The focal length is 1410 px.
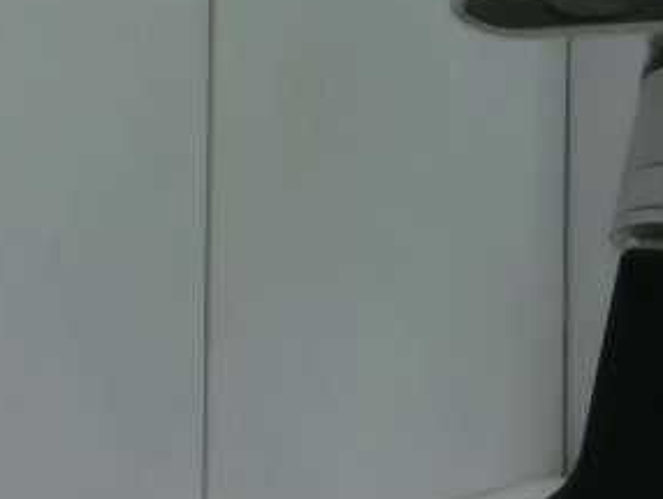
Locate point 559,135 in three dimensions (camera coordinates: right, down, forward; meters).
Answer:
(0.154, -0.078, 0.977)

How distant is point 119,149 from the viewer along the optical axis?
65.5 centimetres

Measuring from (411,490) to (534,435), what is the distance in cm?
14.2

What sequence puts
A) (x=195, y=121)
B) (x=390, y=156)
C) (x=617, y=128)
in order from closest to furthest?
1. (x=195, y=121)
2. (x=390, y=156)
3. (x=617, y=128)

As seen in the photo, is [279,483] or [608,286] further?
[608,286]

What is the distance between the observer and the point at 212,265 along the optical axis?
0.715 m

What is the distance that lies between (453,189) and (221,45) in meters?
0.230

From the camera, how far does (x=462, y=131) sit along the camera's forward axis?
2.901ft

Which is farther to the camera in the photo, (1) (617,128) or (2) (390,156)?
(1) (617,128)

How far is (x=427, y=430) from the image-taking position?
2.884 feet

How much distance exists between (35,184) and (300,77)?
191mm

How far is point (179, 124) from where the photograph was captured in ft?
2.246

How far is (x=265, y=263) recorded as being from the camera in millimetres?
747

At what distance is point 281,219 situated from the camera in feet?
2.476

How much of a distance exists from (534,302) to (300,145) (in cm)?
27.2

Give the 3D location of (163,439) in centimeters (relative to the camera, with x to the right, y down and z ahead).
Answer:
(-8.2, 9.3, 69.6)

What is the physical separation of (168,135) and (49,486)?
0.174 metres

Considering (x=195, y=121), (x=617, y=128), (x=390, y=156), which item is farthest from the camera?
(x=617, y=128)

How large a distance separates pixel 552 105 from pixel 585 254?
10.6 centimetres

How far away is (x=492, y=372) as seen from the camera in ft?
3.060

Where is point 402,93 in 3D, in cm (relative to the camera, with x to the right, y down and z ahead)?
(4.2, -9.1, 83.2)

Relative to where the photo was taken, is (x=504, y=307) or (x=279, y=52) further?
(x=504, y=307)

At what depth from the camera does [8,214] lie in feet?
1.985
